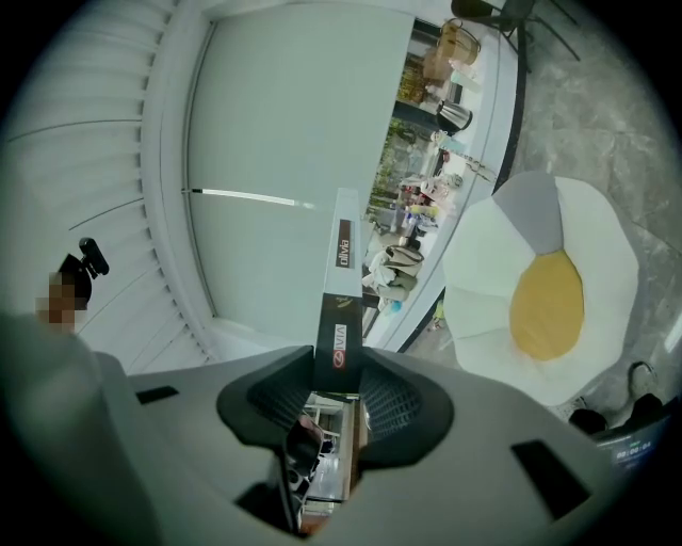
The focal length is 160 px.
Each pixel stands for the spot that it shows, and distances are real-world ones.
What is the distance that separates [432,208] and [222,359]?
3.915m

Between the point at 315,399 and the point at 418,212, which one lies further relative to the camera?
the point at 315,399

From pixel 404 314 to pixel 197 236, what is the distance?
7.346 feet

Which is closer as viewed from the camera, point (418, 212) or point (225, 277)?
point (418, 212)

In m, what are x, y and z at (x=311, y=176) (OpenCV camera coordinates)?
(-0.197, -0.665, 1.035)

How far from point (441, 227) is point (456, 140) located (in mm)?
637

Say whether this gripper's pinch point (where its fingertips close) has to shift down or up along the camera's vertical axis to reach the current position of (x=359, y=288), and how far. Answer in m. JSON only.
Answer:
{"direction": "up", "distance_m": 0.039}

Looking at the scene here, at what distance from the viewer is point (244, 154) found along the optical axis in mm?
969

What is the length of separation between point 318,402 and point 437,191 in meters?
3.420

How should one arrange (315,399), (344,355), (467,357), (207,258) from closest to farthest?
(344,355), (467,357), (207,258), (315,399)

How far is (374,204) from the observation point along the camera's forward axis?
1433 mm

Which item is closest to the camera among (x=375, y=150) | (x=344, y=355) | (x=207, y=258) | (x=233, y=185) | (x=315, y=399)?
(x=344, y=355)

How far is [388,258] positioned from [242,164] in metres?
1.351

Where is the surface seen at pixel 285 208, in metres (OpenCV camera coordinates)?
(-0.426, -0.484, 1.174)

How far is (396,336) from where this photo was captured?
4.942 feet

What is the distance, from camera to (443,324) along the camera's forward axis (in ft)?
3.785

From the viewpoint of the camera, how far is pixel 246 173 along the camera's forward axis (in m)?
1.047

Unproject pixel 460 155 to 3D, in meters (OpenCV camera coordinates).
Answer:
(0.728, -0.692, 0.702)

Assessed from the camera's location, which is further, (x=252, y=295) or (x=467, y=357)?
(x=252, y=295)

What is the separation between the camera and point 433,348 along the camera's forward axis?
4.076ft

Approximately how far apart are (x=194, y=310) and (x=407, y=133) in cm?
303.8

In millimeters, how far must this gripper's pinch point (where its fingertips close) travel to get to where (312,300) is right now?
1551

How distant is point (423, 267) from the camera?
108.4cm

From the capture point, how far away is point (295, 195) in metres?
1.117

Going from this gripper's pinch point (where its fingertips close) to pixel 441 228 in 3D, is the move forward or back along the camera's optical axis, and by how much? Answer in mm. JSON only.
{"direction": "forward", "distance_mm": 818}

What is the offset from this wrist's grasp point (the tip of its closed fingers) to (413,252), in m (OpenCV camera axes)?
(0.542, -0.183, 0.982)

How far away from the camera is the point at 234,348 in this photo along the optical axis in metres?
2.076
